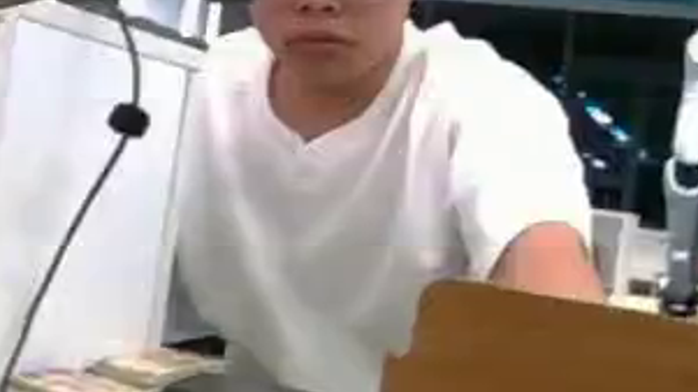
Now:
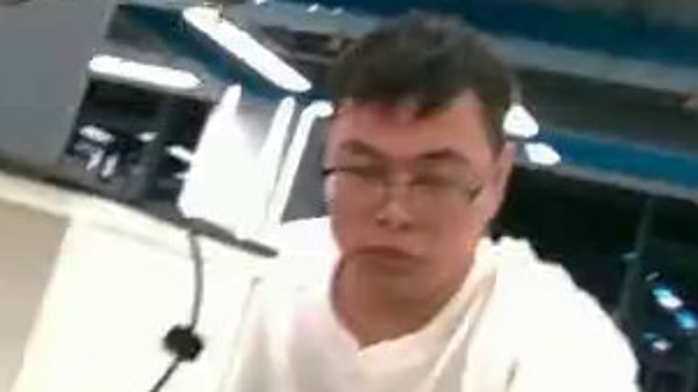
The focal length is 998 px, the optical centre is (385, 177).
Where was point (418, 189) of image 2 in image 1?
out of view
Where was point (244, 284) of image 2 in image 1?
[181, 73]
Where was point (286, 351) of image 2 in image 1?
[233, 158]
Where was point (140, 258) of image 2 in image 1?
[75, 49]
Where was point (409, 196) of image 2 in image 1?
out of view
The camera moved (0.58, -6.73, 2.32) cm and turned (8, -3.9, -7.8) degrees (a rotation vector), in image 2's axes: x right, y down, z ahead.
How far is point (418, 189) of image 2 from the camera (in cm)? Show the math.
Same point in image 1: out of view, so can't triangulate
Estimated depth ≈ 83.4 cm
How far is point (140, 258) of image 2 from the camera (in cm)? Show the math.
Same point in image 1: (75, 49)
Lens distortion: small
Without the rotation = (75, 49) rotated by (-8, 3.9, 7.8) degrees = (161, 155)
Disparity in y = 155 − 258 = -103 px
Pixels from centre = 155 − 177 = -22 px
Depth = (focal length × move down − pixels from centre × move ahead) / disparity = (998 × (-6.73) − (-22) × 2.32) / (-103) = (-6716.54 − (-51.04)) / (-103) = -6665.5 / (-103) = 64.7 cm
